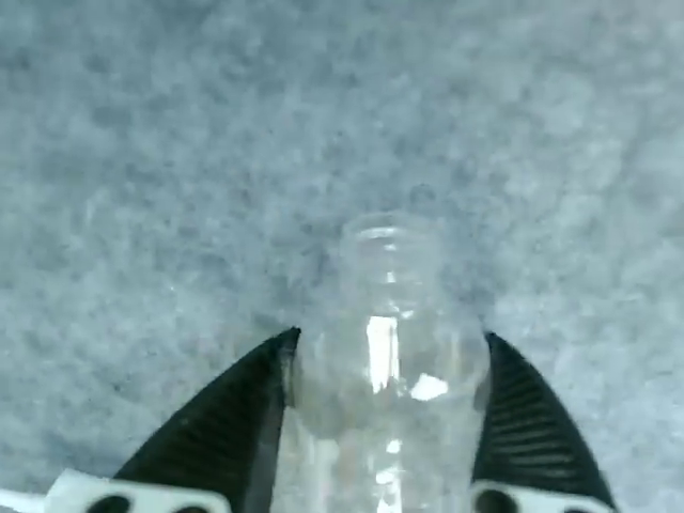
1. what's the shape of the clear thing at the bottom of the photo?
it's rounded like a bottle, with a wide body that narrows to a neck.
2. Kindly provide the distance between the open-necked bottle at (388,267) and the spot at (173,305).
56 mm.
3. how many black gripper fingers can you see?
there are two black fingers.
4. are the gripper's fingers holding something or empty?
they're closed around a see-through bottle.
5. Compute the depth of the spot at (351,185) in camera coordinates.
107 mm.
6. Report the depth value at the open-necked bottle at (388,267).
109 mm.
